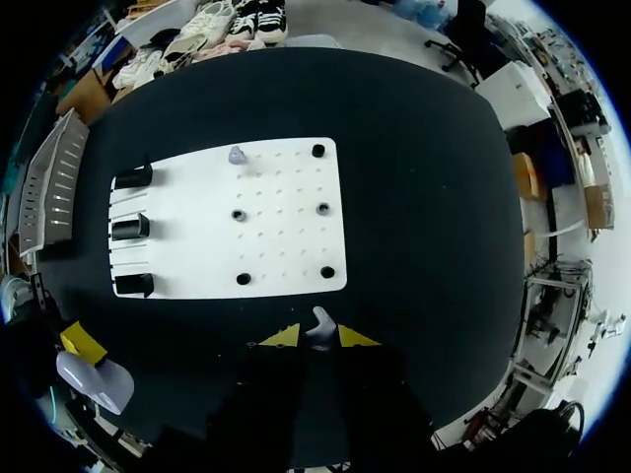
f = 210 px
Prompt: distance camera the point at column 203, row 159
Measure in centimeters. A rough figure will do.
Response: 18 cm

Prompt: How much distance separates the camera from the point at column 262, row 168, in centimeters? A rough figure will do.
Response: 19 cm

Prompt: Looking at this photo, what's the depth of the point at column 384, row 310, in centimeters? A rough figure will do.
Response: 22 cm

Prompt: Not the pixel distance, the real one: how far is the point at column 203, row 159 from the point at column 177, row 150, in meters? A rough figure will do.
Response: 0.05 m

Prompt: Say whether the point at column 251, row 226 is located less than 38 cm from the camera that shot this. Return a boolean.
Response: true

